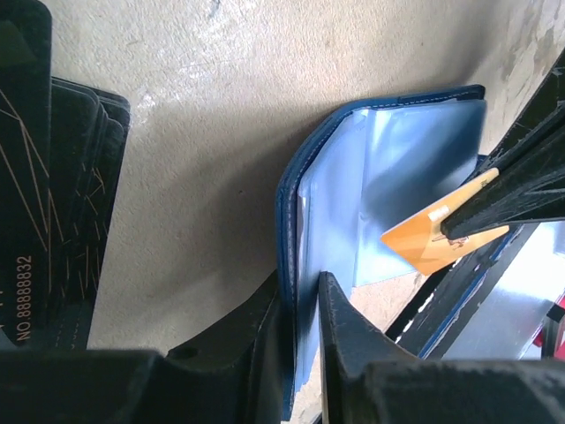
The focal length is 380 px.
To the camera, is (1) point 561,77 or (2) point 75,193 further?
(1) point 561,77

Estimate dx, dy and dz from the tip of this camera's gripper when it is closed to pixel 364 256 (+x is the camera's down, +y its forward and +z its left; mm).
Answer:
(-4, 36, -32)

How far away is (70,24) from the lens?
9.2 cm

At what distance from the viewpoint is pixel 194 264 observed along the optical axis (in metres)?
0.140

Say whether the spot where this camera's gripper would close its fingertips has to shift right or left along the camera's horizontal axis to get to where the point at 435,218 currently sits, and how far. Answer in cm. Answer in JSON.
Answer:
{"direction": "right", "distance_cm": 5.8}

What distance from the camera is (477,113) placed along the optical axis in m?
0.187

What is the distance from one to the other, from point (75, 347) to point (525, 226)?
37.2 cm

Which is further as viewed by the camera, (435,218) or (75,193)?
(435,218)

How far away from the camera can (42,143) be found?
3.47 inches

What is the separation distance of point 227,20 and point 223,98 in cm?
2.2

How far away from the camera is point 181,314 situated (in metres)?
0.147

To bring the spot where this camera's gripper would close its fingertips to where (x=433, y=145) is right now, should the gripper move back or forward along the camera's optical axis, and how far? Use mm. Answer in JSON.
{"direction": "forward", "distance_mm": 29}

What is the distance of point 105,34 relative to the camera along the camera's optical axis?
0.096 m

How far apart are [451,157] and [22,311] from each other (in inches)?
7.24

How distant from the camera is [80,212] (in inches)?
3.98

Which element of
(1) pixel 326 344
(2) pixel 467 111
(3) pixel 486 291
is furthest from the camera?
(3) pixel 486 291

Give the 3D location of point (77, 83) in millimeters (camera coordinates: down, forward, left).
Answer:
(-31, 96, 49)

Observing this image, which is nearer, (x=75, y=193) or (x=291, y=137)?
(x=75, y=193)

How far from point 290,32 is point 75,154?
74 mm

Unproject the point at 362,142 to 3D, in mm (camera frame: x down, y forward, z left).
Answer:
(-28, 153, -33)

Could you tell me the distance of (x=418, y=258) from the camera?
0.577 feet

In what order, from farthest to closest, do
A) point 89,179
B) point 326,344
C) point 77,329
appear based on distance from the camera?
1. point 77,329
2. point 89,179
3. point 326,344

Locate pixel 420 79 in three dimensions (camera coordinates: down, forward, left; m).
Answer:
(-0.062, 0.172, -0.065)

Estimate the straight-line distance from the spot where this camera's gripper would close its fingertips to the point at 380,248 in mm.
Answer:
59

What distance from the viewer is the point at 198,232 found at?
136mm

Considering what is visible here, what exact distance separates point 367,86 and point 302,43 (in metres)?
0.039

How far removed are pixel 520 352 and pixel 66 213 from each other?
76.8 centimetres
